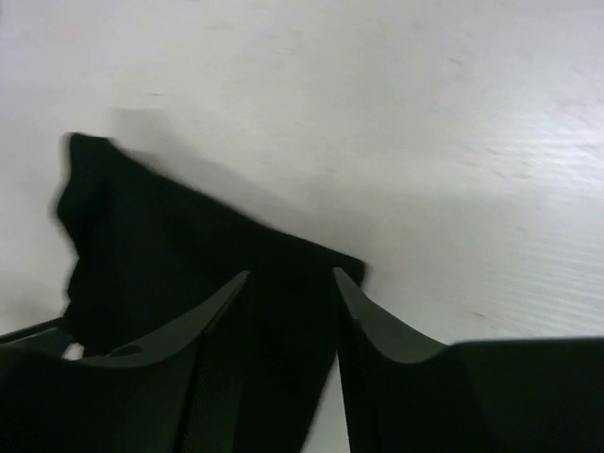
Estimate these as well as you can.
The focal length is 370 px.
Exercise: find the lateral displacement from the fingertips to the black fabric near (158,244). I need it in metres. left: 0.087m
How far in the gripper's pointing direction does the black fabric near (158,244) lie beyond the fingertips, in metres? 0.064m
